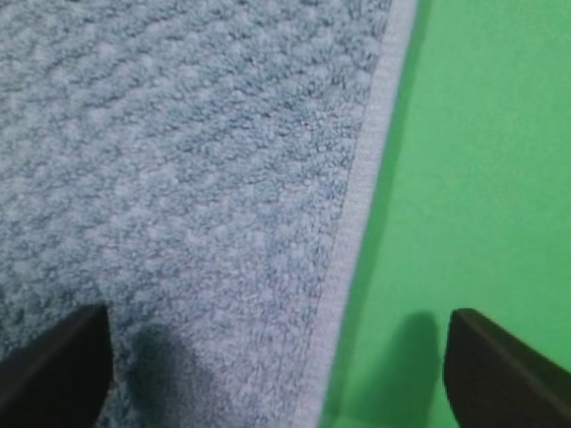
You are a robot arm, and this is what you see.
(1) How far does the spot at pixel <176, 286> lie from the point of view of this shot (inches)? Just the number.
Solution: 5.4
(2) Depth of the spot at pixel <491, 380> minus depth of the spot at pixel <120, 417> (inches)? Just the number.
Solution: -1.6
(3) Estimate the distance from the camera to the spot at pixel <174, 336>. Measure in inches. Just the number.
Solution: 5.4
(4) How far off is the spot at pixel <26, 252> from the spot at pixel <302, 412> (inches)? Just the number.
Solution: 3.5
